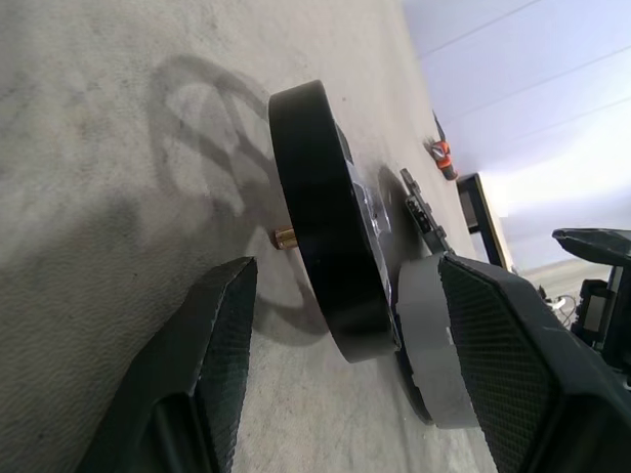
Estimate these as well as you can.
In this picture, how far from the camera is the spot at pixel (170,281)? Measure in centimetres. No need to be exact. 8
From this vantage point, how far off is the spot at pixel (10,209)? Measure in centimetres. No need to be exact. 6
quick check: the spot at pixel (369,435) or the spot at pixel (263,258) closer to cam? spot at pixel (263,258)
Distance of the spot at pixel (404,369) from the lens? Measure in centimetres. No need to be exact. 21
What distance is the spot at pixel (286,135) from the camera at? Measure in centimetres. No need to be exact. 11
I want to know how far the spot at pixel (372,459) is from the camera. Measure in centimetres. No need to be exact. 15
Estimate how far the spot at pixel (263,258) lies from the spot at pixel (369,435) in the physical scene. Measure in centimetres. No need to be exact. 9
